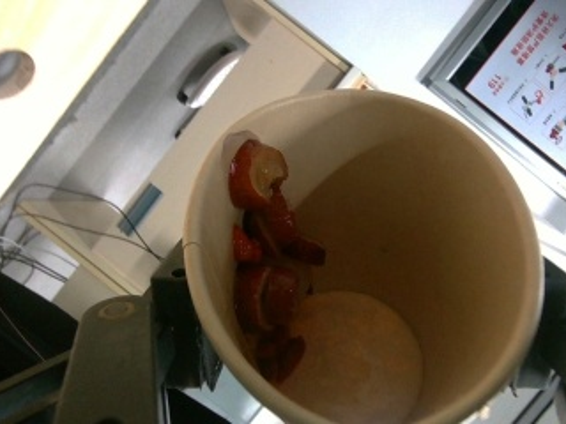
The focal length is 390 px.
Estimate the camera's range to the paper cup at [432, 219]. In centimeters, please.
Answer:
10.7 cm
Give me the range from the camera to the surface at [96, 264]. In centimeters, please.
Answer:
148.8 cm
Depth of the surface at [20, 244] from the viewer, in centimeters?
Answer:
166.2 cm
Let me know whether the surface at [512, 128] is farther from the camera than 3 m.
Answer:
no
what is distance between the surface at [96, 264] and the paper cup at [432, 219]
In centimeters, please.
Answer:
157.8 cm
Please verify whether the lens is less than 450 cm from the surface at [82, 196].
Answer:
yes
